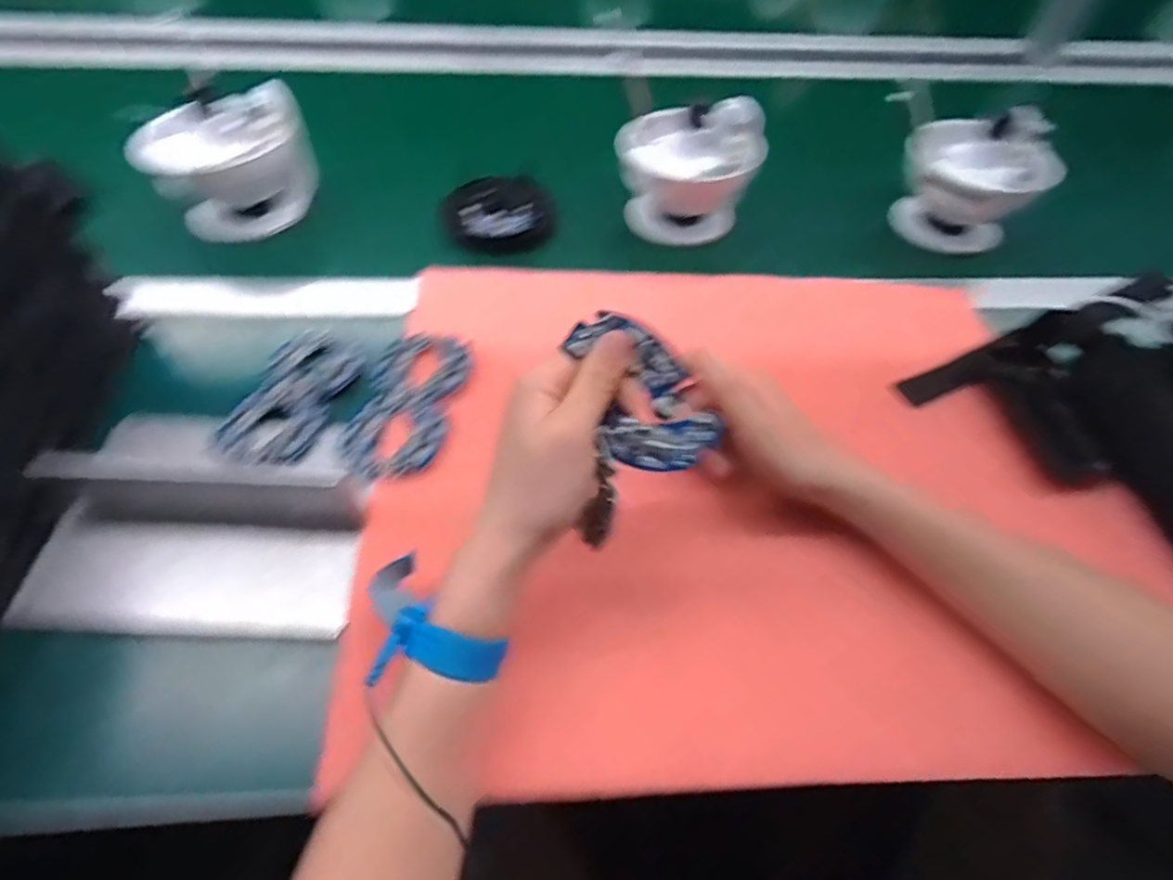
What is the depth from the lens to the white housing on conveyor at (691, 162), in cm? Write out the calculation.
Edges: (615, 153), (767, 153)
Actual size across the view ≈ 14.3 cm
Apparent size = 767 - 615 = 152 px
Focal length ≈ 620 px
Depth = focal length * actual size / apparent size = 620 * 14.3 / 152 = 58.3 cm
